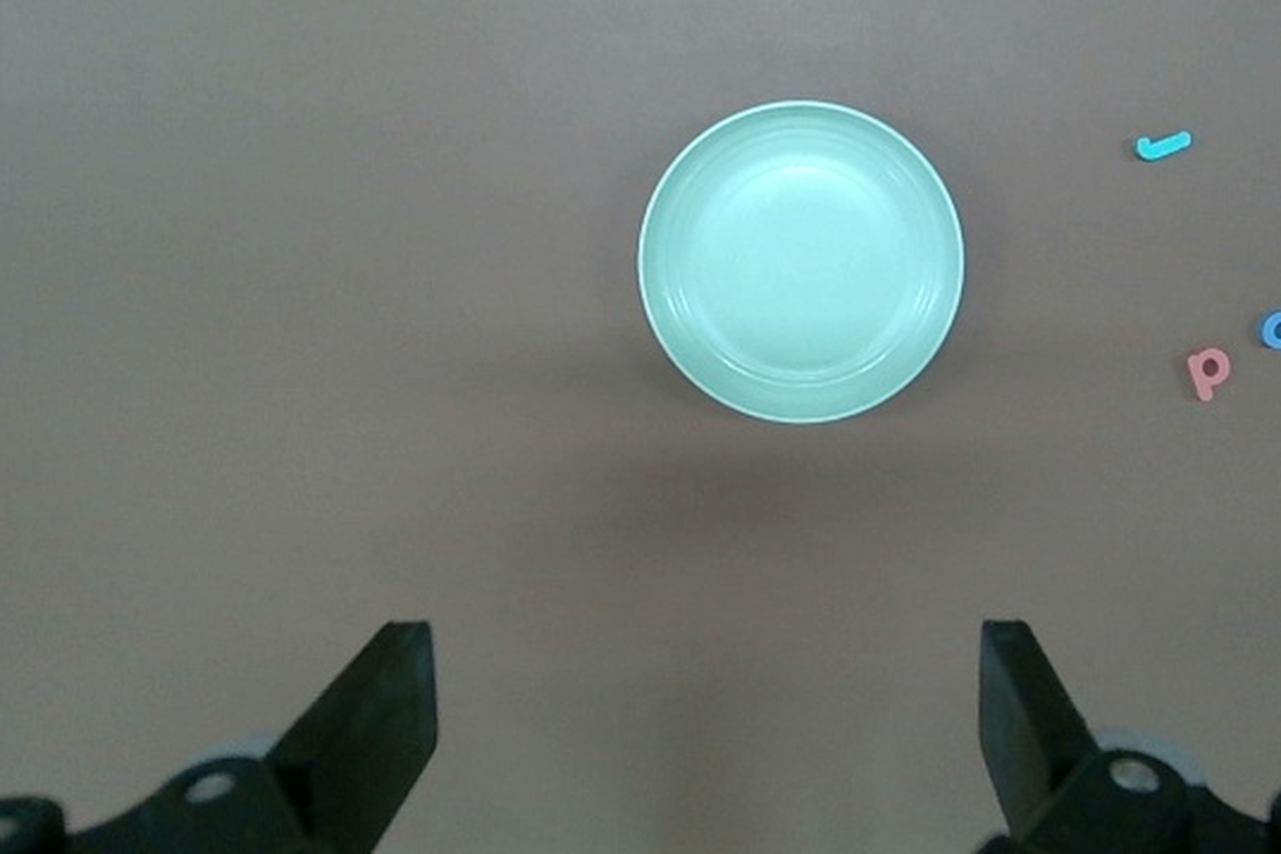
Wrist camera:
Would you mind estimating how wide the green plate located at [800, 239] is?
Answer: About 19.6 cm.
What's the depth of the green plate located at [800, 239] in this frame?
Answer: About 58.0 cm.
